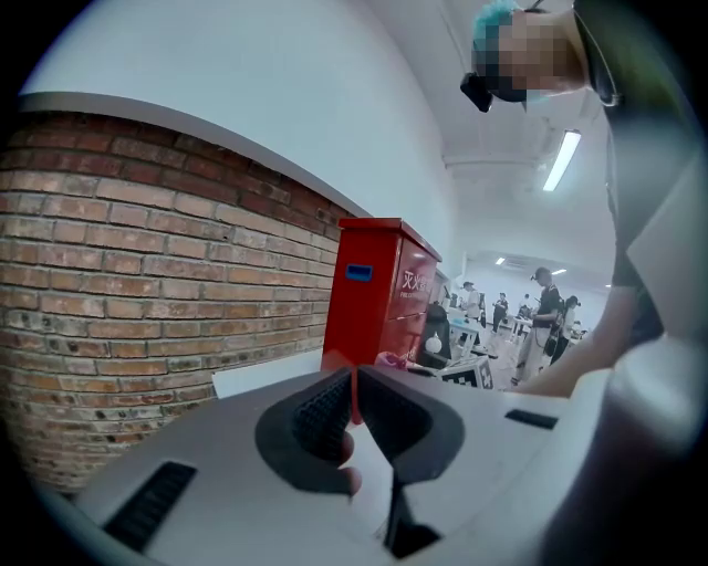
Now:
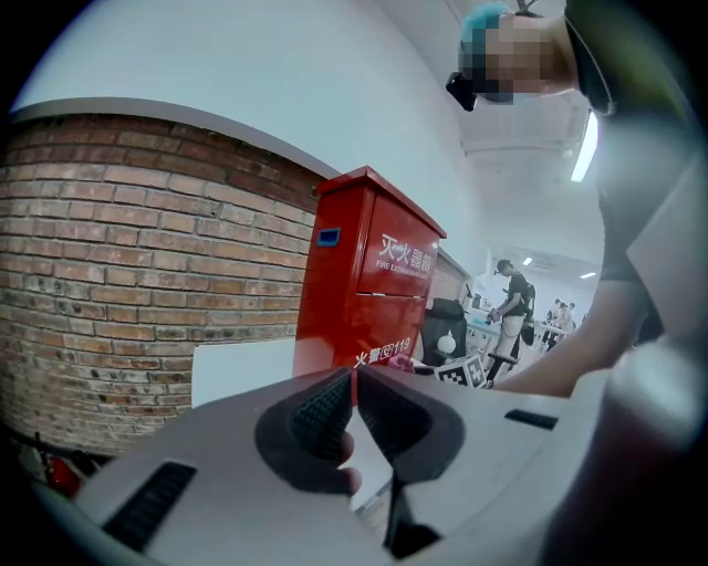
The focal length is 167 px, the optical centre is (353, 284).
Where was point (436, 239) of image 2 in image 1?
[435, 264]
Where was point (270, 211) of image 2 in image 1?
[281, 234]
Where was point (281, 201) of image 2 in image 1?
[291, 224]
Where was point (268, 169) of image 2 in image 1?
[278, 191]
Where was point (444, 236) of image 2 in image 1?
[440, 260]
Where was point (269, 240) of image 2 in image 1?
[280, 263]
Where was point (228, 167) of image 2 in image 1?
[239, 188]
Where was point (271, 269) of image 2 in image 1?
[283, 290]
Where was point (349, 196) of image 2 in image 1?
[378, 238]
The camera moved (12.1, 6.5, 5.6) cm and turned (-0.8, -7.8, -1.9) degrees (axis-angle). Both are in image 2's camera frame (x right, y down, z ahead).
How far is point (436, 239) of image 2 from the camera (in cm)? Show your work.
Same point in image 1: (435, 264)
Lens distortion: small
With the camera's turn undone = (435, 264) rotated by (0.8, 7.8, 1.9) degrees = (466, 263)
Shift in x = 466 - 436 = 30 px
Pixels from centre = 466 - 353 = 113 px
Depth = (focal length × move right - pixels from centre × move ahead) / shift = (167 × 12.1 - 113 × 5.6) / 30 = (2020.7 - 632.8) / 30 = 1387.9 / 30 = 46.3 cm
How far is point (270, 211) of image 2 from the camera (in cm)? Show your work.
Same point in image 1: (281, 234)
Lens distortion: too large to triangulate
Estimated depth ≈ 53.6 cm
